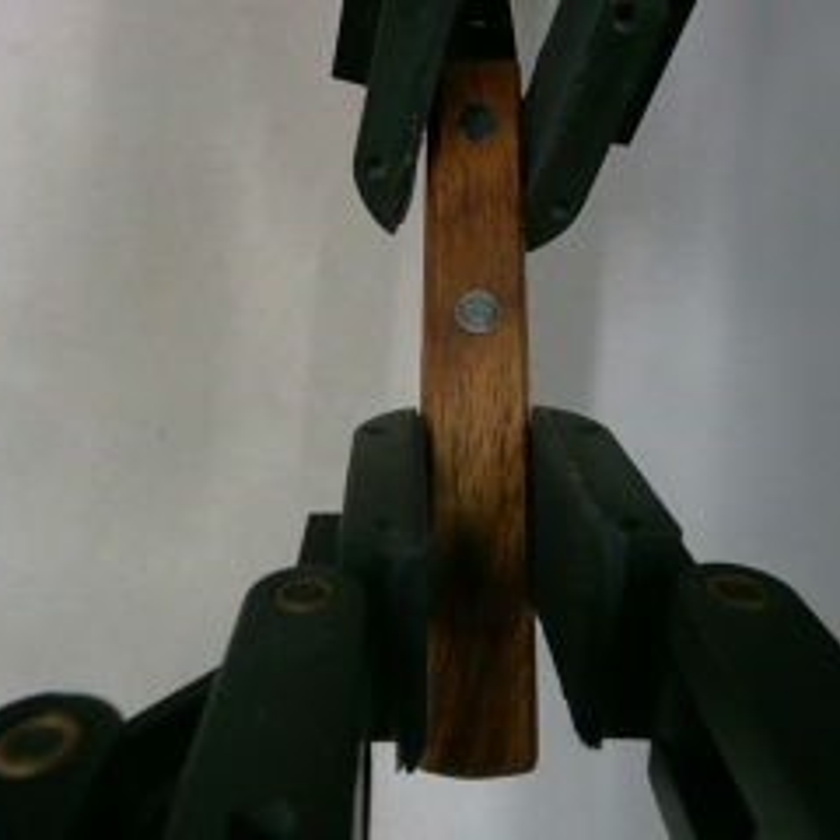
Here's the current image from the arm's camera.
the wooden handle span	0.08 m
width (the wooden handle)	0.01 m
